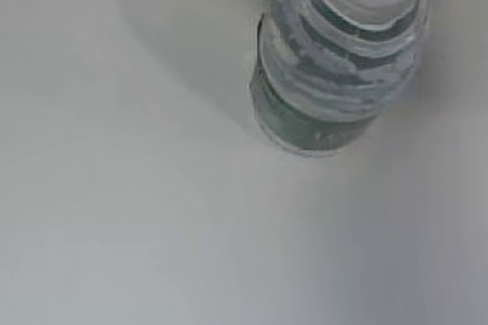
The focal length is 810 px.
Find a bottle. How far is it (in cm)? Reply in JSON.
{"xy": [345, 20], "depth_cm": 25.4}
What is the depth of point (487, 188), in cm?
40.5
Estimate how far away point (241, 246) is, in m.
0.393
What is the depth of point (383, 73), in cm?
28.0
